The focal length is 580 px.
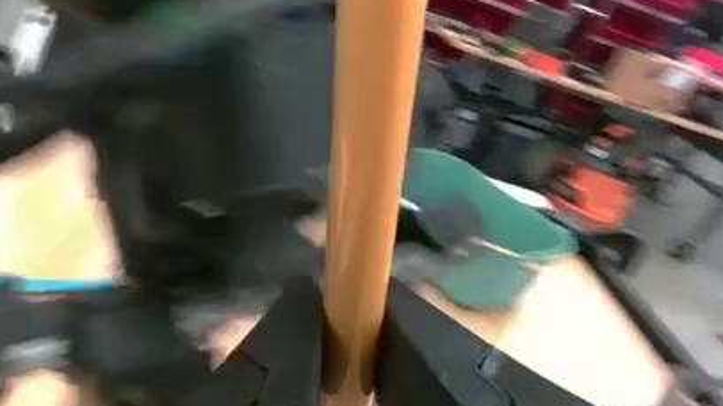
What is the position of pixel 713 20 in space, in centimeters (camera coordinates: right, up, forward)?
(213.6, 112.4, 382.3)

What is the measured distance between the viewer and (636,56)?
311.1cm

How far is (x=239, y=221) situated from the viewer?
0.14 m

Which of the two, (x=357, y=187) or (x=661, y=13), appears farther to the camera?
(x=661, y=13)

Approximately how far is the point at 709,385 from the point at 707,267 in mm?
3639

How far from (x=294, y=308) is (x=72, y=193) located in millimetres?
483

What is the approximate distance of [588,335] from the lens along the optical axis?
63.6cm

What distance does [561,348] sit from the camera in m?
0.59

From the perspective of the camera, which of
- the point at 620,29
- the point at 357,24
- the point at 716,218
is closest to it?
the point at 357,24

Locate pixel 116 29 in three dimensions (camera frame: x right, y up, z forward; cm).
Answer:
(-6.5, 4.6, 14.5)

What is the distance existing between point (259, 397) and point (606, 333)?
0.66 metres

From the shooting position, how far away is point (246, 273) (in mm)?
157

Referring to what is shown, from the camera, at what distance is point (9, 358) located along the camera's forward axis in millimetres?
122

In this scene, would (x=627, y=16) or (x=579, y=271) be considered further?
(x=627, y=16)

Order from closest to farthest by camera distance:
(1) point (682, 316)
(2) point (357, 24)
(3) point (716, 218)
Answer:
(2) point (357, 24) < (1) point (682, 316) < (3) point (716, 218)

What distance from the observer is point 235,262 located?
0.15m

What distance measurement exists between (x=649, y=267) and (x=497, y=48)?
144.8 cm

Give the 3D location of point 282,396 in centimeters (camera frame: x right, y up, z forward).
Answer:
(-0.9, -2.1, 6.2)

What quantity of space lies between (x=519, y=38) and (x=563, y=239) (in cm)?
348.7

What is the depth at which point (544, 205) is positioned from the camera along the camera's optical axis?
3.033ft

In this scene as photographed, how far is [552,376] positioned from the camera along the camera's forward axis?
0.54 metres

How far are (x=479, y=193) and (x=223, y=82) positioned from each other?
1.967 feet

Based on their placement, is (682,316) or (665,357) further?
(682,316)
